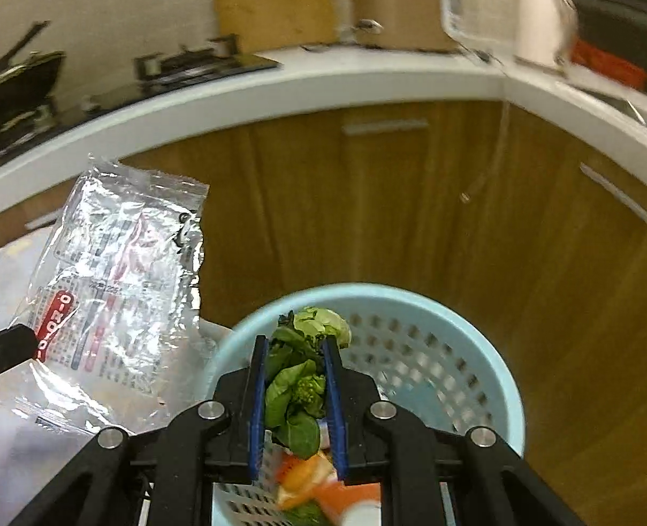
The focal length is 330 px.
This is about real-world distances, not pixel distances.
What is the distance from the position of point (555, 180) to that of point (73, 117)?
0.800m

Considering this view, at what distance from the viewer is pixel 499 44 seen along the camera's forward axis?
0.787 meters

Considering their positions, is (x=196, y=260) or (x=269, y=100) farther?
(x=269, y=100)

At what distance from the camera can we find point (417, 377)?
1.121ft

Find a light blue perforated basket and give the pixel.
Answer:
(486, 360)

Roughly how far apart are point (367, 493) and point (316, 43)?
98.0cm

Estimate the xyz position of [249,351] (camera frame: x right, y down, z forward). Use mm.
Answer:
(-68, 82, 295)

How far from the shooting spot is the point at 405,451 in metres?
0.063

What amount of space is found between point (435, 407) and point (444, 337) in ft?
0.312

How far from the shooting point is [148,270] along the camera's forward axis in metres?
0.158

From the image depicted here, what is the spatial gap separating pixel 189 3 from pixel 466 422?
3.472ft

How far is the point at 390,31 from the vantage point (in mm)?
556

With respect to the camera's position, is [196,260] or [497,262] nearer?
[196,260]

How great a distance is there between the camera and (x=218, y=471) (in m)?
0.061

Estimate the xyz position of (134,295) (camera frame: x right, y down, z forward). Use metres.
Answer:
(-0.097, 0.017, 0.151)

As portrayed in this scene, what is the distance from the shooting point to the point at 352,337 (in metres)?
0.350

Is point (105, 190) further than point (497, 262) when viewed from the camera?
No

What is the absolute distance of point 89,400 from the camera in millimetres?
117

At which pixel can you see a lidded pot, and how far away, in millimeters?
[400, 1], 504 millimeters
